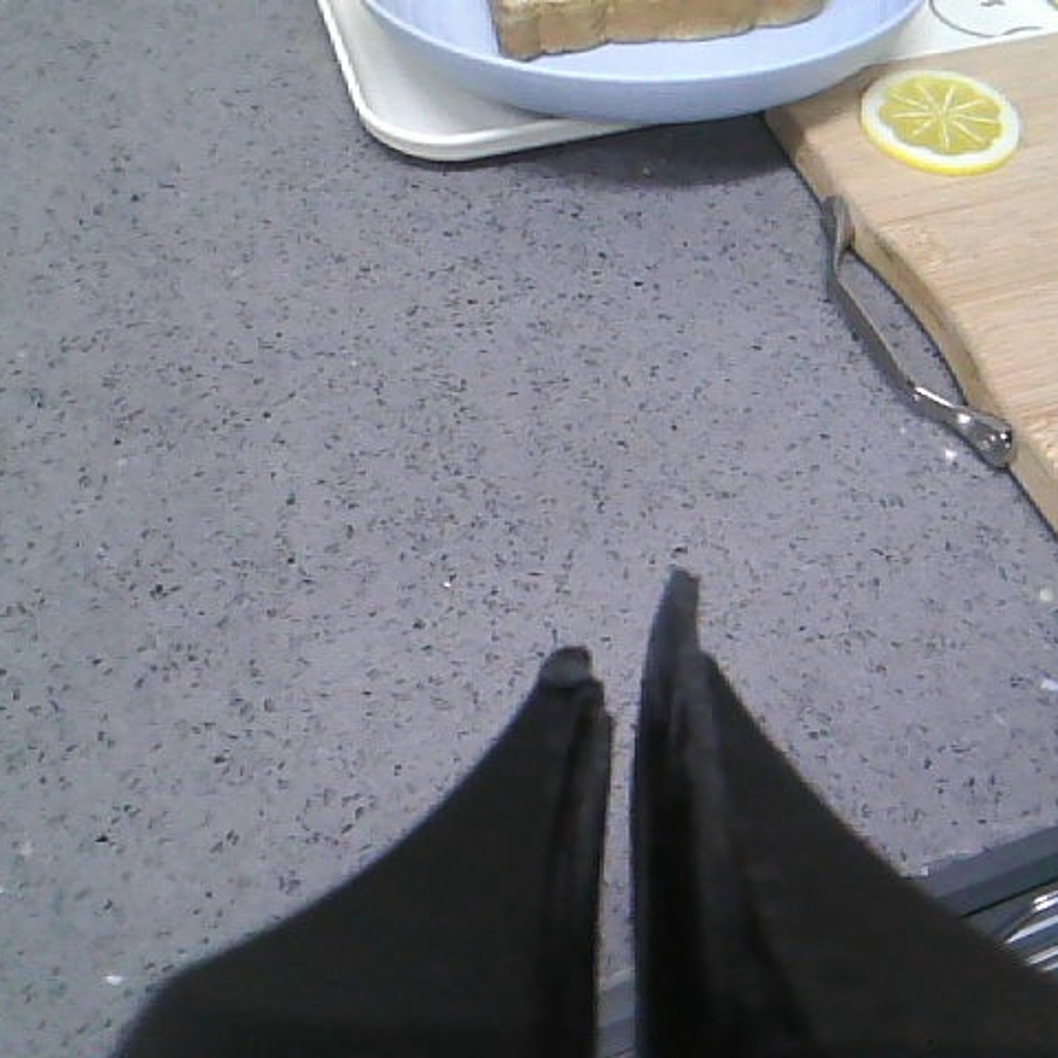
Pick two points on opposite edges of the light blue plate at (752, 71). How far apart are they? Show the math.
Actual span ~ 15.4 cm
Edges: (424, 61), (871, 61)
Span in pixels = 871 - 424 = 447 px
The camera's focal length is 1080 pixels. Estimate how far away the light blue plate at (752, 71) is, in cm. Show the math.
Distance = focal length * actual span / span in pixels = 1080 * 15.4 / 447 = 37.2 cm
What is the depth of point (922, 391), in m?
0.33
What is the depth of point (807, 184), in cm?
39.7
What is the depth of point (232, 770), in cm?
25.6
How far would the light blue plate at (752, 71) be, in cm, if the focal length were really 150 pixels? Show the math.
Distance = focal length * actual span / span in pixels = 150 * 15.4 / 447 = 5.2 cm
